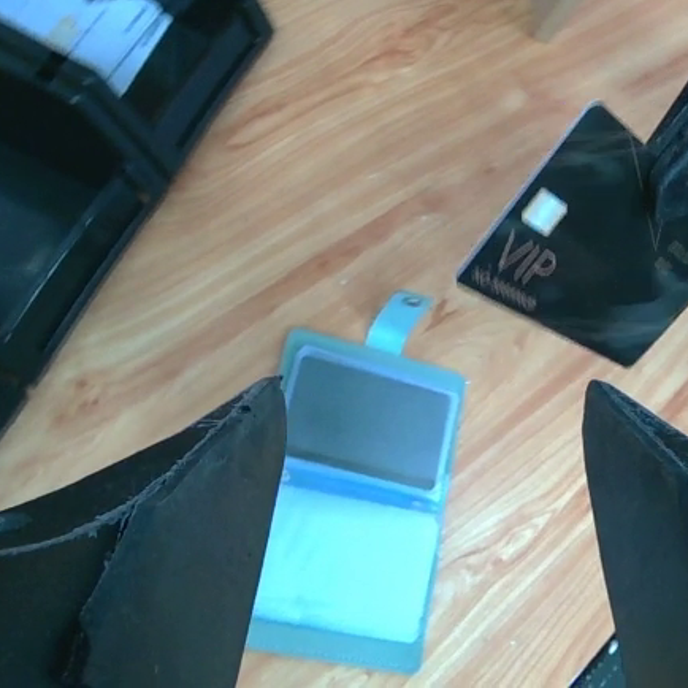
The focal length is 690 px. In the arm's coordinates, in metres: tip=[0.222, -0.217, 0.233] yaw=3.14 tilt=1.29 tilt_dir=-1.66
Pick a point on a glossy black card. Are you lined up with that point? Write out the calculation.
Glossy black card: at (596, 271)
Where the gripper would land if lowered vertically: (302, 505)
Error right in the picture ≈ 0.046 m
Error up in the picture ≈ 0.039 m
Picture right, in the arm's axes = (cos(yaw), sin(yaw)) = (cos(3.14), sin(3.14)) = (-1.000, 0.002)
Picture up, in the arm's axes = (-sin(yaw), cos(yaw)) = (-0.002, -1.000)
Move = error right × picture right + error up × picture up = 0.046 × (-1.000, 0.002) + 0.039 × (-0.002, -1.000) = (-0.046, -0.039) m
Goal = tip + move = (0.222, -0.217) + (-0.046, -0.039) = (0.176, -0.256) m
Distance to move = √((-0.046)² + (-0.039)²) = 0.060 m
Lined up (within 0.02 m)? 0.060 ≥ 0.02, so no
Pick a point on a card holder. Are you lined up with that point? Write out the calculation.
Card holder: at (373, 401)
Where the gripper would land if lowered vertically: (302, 505)
Error right in the picture ≈ 0.034 m
Error up in the picture ≈ 0.057 m
Picture right, in the arm's axes = (cos(yaw), sin(yaw)) = (cos(3.14), sin(3.14)) = (-1.000, 0.002)
Picture up, in the arm's axes = (-sin(yaw), cos(yaw)) = (-0.002, -1.000)
Move = error right × picture right + error up × picture up = 0.034 × (-1.000, 0.002) + 0.057 × (-0.002, -1.000) = (-0.034, -0.057) m
Goal = tip + move = (0.222, -0.217) + (-0.034, -0.057) = (0.188, -0.274) m
Distance to move = √((-0.034)² + (-0.057)²) = 0.066 m
Lined up (within 0.02 m)? 0.066 ≥ 0.02, so no
